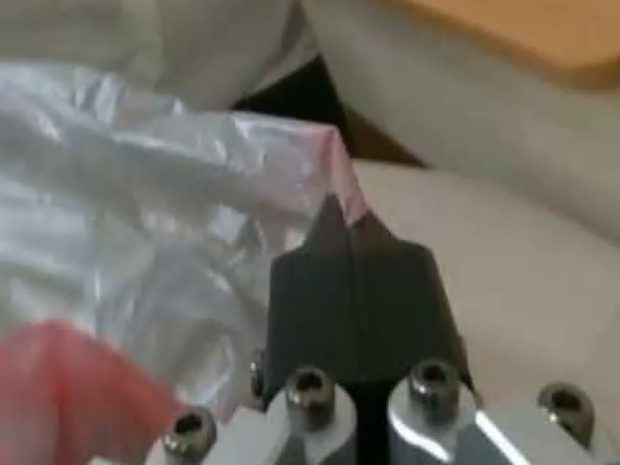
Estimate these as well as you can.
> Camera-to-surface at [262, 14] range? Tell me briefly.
Roughly 645 mm.
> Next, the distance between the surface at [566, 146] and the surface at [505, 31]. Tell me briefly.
Close to 72 mm.
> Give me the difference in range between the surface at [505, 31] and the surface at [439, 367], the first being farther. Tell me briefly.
Looks like 196 mm.
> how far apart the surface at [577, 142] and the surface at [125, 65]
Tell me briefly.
About 378 mm apart.
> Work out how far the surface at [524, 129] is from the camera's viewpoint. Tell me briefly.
About 363 mm from the camera.
